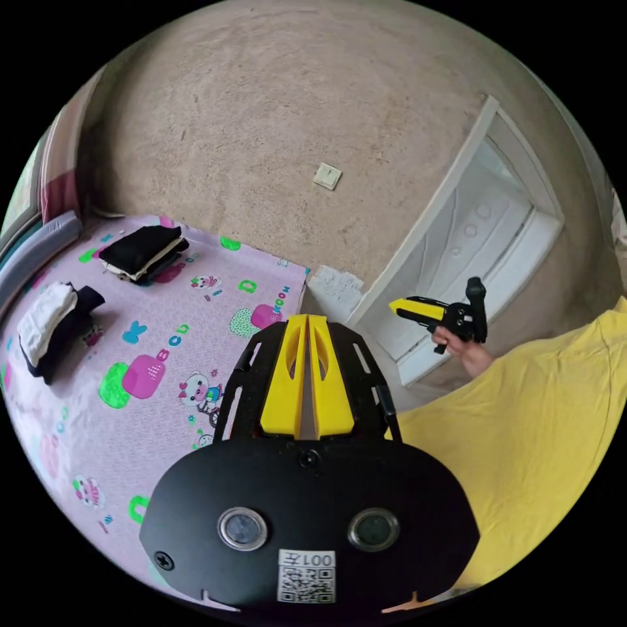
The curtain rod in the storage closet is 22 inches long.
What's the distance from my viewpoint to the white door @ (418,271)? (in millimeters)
1730

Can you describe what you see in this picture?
A fisheye view over a black and yellow gripper shows a bed with a cartoon-patterned sheet and folded clothes, a plain wall, a white door, and a person in yellow holding another black and yellow gripper.

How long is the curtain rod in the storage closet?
The curtain rod in the storage closet is 22 inches long.

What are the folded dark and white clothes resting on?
The patterned bed sheet

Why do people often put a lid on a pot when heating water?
A lid keeps heat in, so the water boils faster.

